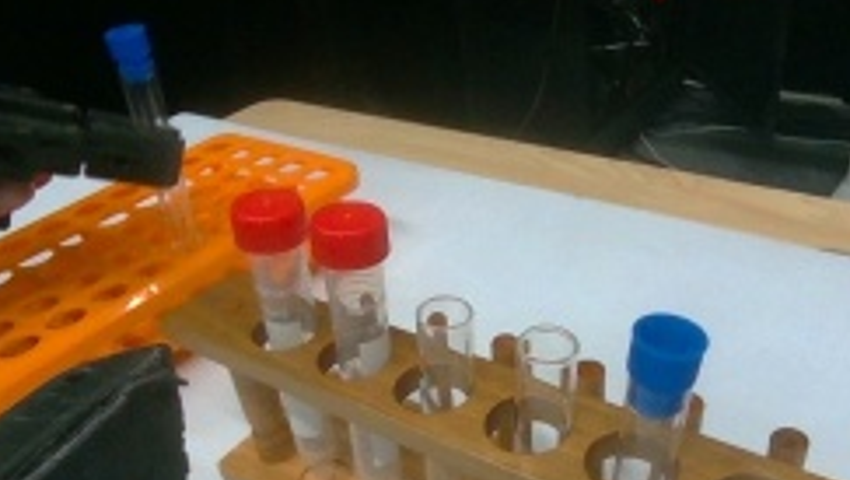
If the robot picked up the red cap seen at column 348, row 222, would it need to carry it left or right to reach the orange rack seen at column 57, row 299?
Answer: left
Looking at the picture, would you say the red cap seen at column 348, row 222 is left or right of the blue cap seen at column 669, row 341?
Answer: left
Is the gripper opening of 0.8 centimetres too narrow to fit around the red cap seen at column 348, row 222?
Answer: yep
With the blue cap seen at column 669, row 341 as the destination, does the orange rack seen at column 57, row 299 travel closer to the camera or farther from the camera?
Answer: closer
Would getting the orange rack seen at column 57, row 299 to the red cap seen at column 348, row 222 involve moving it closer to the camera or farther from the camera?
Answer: closer
